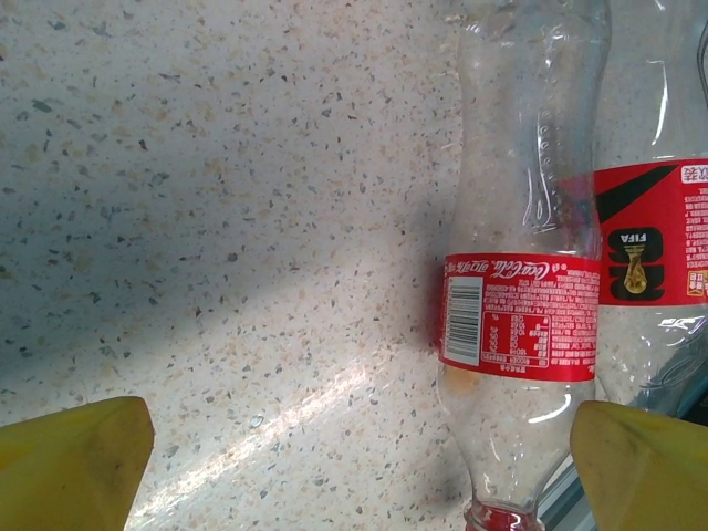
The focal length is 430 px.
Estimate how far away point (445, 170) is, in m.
0.21
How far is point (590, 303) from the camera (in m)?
0.16
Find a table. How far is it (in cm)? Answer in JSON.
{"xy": [221, 222], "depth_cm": 15.6}
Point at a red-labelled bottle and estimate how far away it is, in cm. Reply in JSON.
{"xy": [518, 321], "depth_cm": 15.5}
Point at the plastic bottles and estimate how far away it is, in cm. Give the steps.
Pixel: (520, 199)
Opposite edges: (445, 261), (598, 268)
Apparent span = sqrt((598 - 445)**2 + (268 - 261)**2) = 153 px
Real span ~ 5.8 cm
Distance from the camera = focal length * real span / apparent span = 430 * 5.8 / 153 = 16.3 cm
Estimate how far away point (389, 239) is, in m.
0.19
